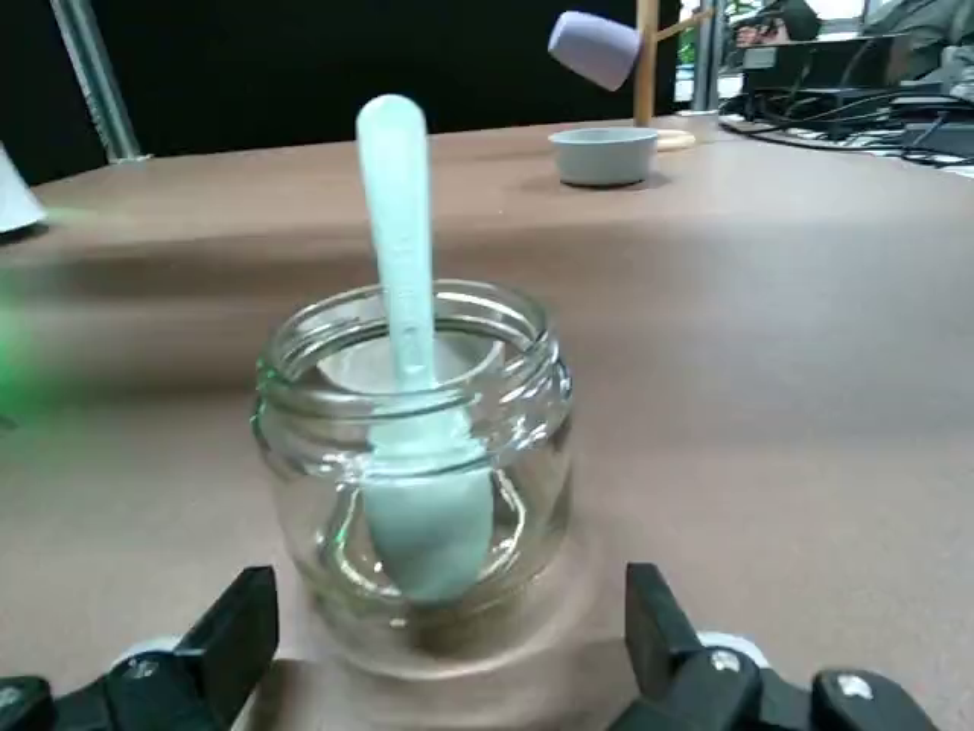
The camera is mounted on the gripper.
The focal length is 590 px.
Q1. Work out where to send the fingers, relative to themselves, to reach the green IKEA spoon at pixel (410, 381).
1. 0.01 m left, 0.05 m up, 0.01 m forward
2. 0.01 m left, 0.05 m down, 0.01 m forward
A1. 1.

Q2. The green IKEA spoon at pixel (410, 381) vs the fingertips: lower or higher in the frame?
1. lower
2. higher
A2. 2.

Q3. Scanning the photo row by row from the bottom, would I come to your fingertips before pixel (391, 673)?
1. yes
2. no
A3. 2.

